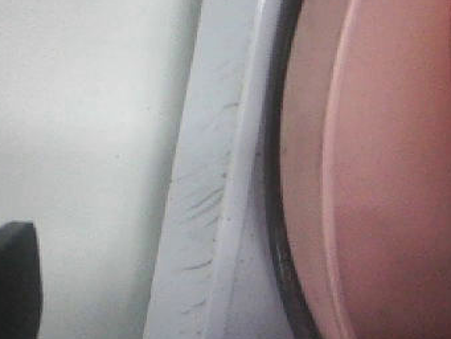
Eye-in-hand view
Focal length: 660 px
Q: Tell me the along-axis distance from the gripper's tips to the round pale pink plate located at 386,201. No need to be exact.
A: The remaining forward travel before the fingers are even with the round pale pink plate located at 386,201 is 7 cm.
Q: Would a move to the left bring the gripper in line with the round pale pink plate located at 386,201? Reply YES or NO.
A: NO
